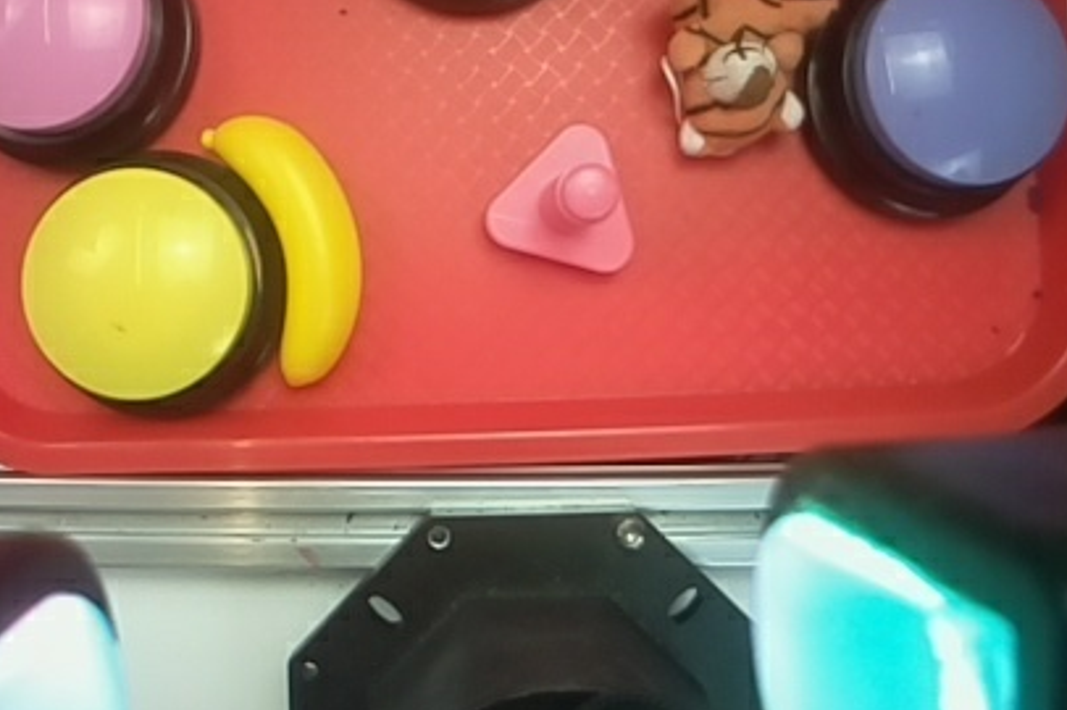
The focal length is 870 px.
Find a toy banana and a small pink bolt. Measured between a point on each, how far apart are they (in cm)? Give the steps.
Toy banana: at (303, 237), depth: about 27.1 cm
Small pink bolt: at (566, 206), depth: about 23.8 cm
Offset in the image plane: about 7.8 cm
Depth offset = 27.1 - 23.8 = 3.3 cm
Distance = sqrt(offset in the image plane^2 + depth offset^2) = sqrt(7.8^2 + 3.3^2) = 8.5 cm
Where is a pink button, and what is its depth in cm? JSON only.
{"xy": [51, 22], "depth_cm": 25.9}
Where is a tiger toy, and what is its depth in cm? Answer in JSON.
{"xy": [729, 56], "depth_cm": 26.2}
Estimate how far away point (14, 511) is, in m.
0.28
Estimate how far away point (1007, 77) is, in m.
0.27
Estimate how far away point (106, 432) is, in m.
0.28
